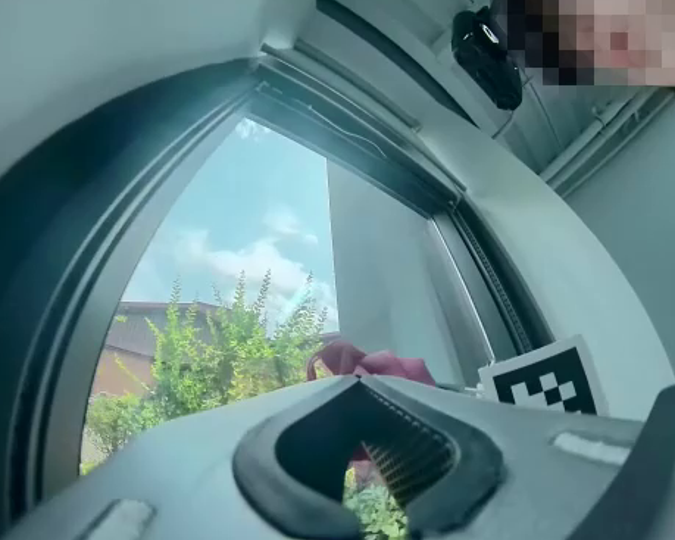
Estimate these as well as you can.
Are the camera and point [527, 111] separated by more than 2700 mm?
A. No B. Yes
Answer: A
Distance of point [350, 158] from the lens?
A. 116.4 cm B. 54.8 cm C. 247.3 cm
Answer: B
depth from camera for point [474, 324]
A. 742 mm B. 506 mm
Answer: B
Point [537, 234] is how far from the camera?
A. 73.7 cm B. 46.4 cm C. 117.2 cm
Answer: B
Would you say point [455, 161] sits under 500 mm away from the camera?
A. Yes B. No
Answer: B
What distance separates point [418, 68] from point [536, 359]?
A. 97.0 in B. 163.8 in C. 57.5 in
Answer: C
